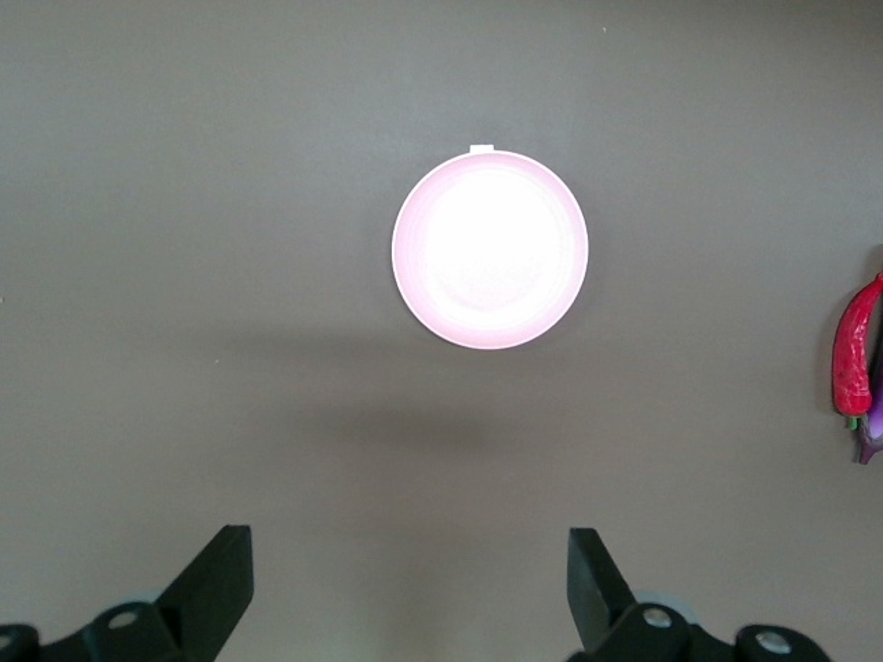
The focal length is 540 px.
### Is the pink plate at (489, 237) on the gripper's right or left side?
right

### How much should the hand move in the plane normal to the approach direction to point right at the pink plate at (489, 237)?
Right by 5.4 centimetres and up by 13.0 centimetres

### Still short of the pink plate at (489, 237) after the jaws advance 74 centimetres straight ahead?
No

